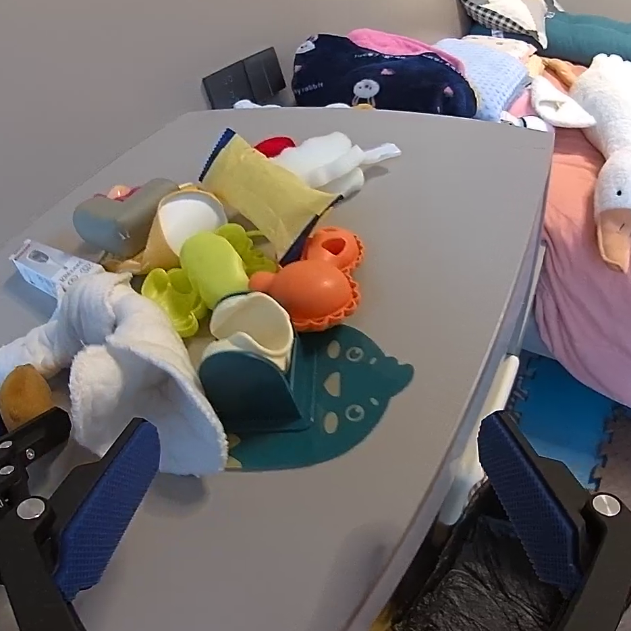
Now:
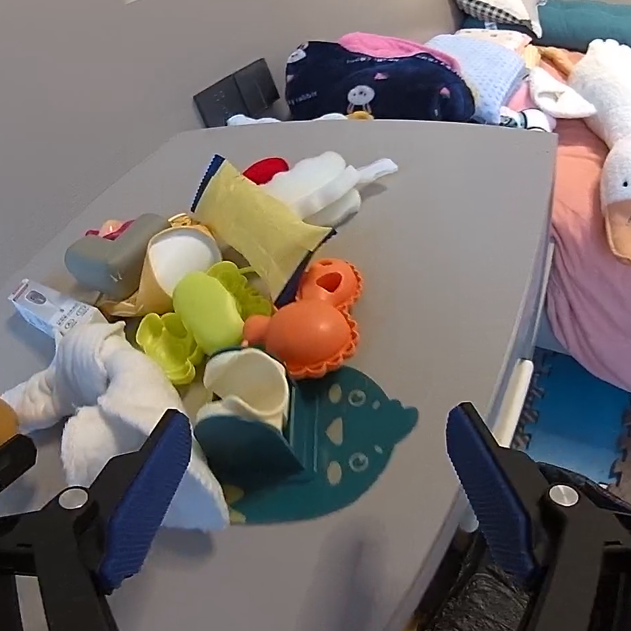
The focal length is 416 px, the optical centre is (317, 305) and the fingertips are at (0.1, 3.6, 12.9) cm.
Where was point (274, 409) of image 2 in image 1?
[279, 349]
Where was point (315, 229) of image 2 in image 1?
[323, 195]
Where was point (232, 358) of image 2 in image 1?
[240, 301]
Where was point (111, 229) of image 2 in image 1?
[119, 193]
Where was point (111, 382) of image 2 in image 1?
[119, 324]
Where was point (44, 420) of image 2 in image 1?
[44, 372]
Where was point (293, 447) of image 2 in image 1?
[293, 393]
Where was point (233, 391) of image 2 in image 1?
[242, 329]
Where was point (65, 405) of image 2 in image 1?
[69, 351]
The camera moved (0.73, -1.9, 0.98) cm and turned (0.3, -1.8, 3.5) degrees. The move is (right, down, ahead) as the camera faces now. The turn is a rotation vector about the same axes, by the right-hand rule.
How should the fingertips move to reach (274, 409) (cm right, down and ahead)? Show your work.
Same point in image 1: (279, 349)
Lens distortion: small
With the camera's turn undone = (279, 349) rotated by (-0.3, 1.8, -3.5) degrees = (295, 353)
Parallax in y = 353 - 409 = -56 px
Pixels from centre = 353 - 305 = 48 px
Depth = (focal length · move down - pixels from centre · move ahead) / parallax = (416 · (-1.9) - 48 · 0.98) / (-56) = (-790.4 - 47.04) / (-56) = -837.44 / (-56) = 15.0 cm
Right of the camera = (x - centre x) · depth / focal length = (274 - 317) · 15.0 / 416 = -1.6 cm
Down from the camera = (y - centre y) · depth / focal length = (409 - 305) · 15.0 / 416 = 3.8 cm
Offset = (right, down, depth) - fingertips = (-1.6, 3.8, 15.0) - (0.1, 3.6, 12.9) = (-1.7, 0.2, 2.1) cm
Would the fingertips close on that exact spot? no
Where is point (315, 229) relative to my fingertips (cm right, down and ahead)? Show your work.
Same point in image 1: (323, 195)
Lens distortion: small
With the camera's turn undone = (323, 195) rotated by (-0.3, 1.8, -3.5) degrees = (329, 197)
Parallax in y = 197 - 229 = -32 px
Pixels from centre = 197 - 305 = -108 px
Depth = (focal length · move down - pixels from centre · move ahead) / parallax = (416 · (-1.9) - (-108) · 0.98) / (-32) = (-790.4 - (-105.84)) / (-32) = -684.56 / (-32) = 21.4 cm
Right of the camera = (x - centre x) · depth / focal length = (315 - 317) · 21.4 / 416 = -0.1 cm
Down from the camera = (y - centre y) · depth / focal length = (229 - 305) · 21.4 / 416 = -3.9 cm
Offset = (right, down, depth) - fingertips = (-0.1, -3.9, 21.4) - (0.1, 3.6, 12.9) = (-0.2, -7.5, 8.5) cm
Would the fingertips close on that exact spot? no
